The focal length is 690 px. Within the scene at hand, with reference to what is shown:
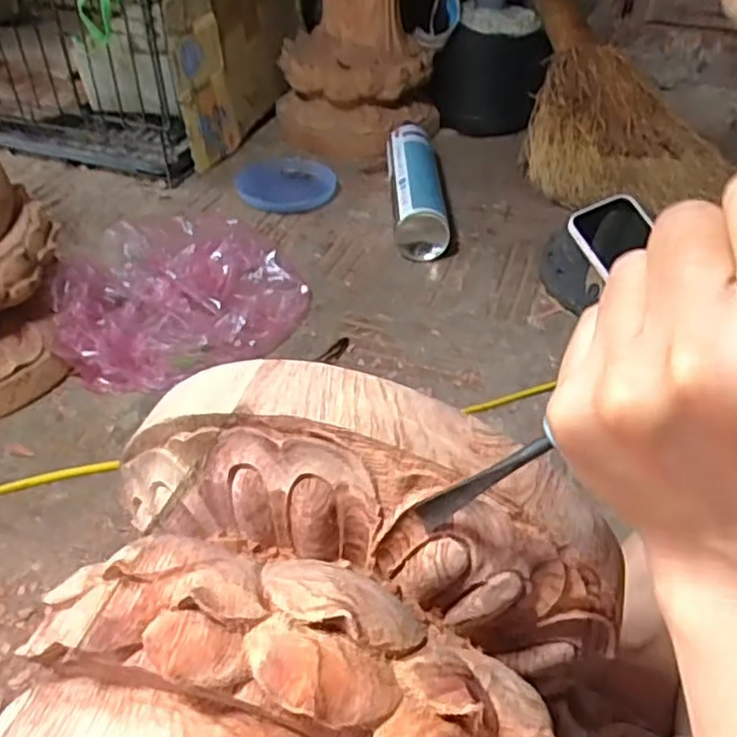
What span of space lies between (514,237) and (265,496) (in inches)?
26.04

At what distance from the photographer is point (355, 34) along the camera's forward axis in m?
0.947

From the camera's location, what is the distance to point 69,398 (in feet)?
2.045

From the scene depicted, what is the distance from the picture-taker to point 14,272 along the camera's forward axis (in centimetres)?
57.2

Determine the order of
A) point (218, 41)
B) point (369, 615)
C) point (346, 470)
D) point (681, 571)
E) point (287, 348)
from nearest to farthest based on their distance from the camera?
1. point (681, 571)
2. point (369, 615)
3. point (346, 470)
4. point (287, 348)
5. point (218, 41)

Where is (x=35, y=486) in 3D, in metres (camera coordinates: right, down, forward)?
(-0.263, 0.093, 0.545)

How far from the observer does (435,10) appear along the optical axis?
0.944m

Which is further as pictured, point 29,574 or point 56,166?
point 56,166

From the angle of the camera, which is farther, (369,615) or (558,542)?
(558,542)

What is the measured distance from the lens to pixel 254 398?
274 millimetres

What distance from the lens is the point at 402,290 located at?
0.753m

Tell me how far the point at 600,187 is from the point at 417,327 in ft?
1.123

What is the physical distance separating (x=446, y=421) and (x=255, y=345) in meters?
0.421

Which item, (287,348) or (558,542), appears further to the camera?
(287,348)

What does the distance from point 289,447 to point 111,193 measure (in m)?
0.749

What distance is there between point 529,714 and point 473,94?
94.0 centimetres

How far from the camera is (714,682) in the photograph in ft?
0.591

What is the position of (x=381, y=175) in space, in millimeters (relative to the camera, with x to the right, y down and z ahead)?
(19, -272, 968)

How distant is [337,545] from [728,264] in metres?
0.174

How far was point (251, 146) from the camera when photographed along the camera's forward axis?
3.251 ft

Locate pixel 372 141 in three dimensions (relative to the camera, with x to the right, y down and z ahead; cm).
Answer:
(0.6, -32.4, 98.0)

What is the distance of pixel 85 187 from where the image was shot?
0.900 m

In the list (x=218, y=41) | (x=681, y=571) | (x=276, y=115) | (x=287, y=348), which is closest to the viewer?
(x=681, y=571)
